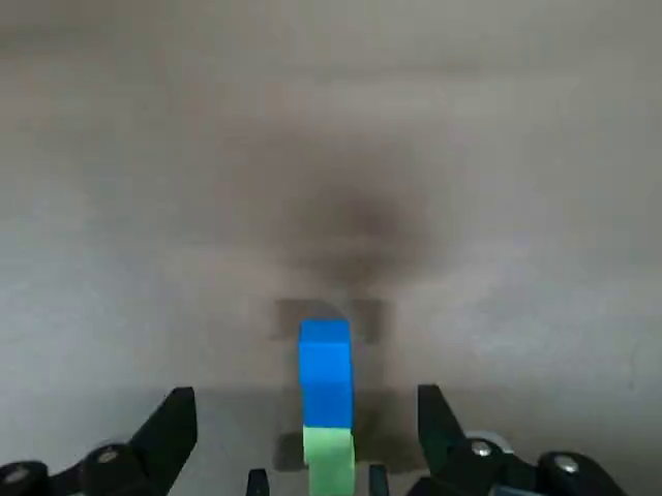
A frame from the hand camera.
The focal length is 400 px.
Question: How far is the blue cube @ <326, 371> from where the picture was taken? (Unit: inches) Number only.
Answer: 5

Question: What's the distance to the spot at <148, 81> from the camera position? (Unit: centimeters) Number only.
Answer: 14

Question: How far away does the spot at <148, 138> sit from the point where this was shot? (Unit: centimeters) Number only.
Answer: 15

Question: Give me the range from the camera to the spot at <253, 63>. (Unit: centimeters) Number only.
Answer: 14

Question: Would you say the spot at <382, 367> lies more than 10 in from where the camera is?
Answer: no

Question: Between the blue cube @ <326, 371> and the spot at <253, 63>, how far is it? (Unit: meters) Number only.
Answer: 0.11

